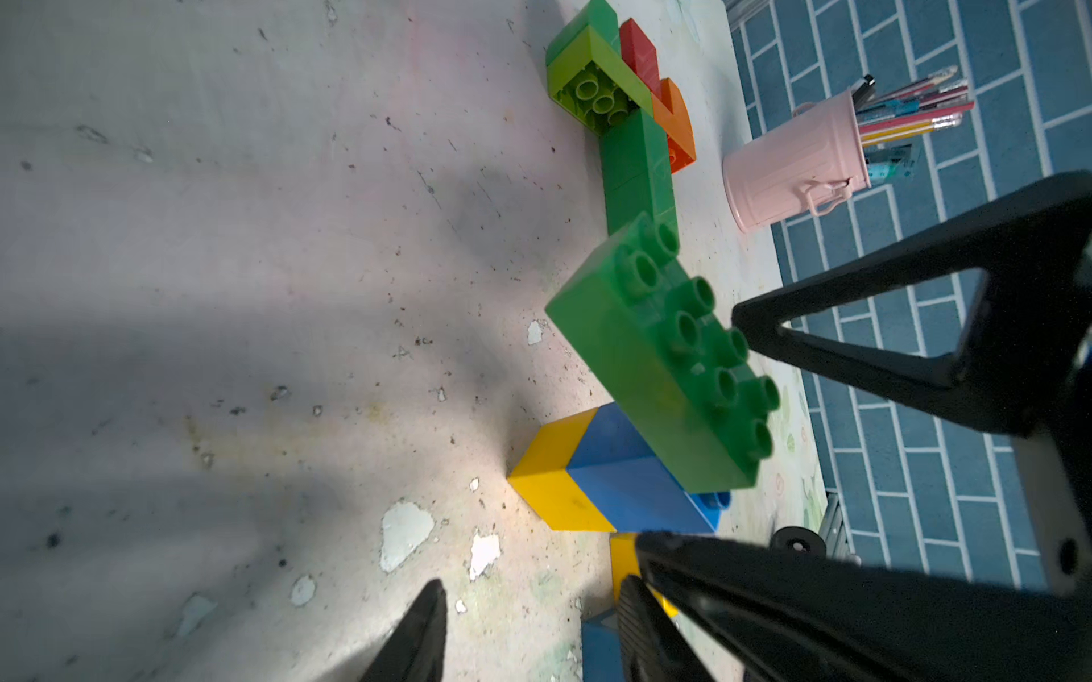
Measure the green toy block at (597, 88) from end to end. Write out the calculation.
Physical size ≈ 5.5 cm
Edge pixels: (562, 51), (625, 118)
Apparent size = √((625 - 562)² + (118 - 51)²) = 92 px
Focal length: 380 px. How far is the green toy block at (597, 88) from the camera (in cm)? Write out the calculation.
Depth = focal length × physical size / apparent size = 380 × 5.5 / 92 = 22.7 cm
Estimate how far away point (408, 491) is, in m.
0.133
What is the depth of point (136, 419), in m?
0.090
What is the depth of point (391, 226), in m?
0.142
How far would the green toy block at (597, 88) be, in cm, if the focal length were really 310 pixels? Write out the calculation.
Depth = focal length × physical size / apparent size = 310 × 5.5 / 92 = 18.5 cm
